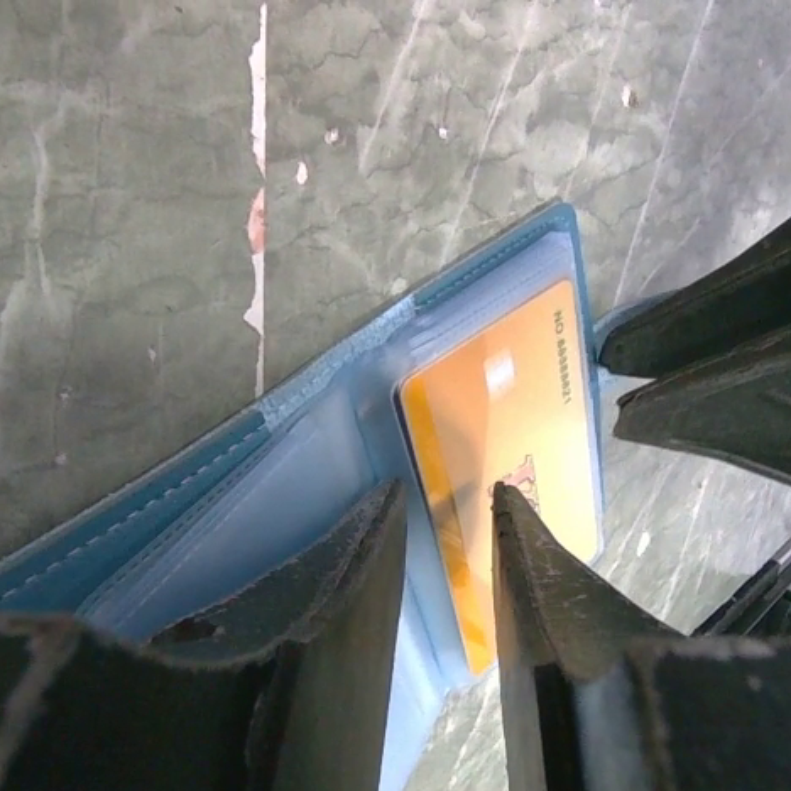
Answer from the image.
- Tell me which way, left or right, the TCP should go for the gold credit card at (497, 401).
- Right
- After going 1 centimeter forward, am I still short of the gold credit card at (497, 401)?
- Yep
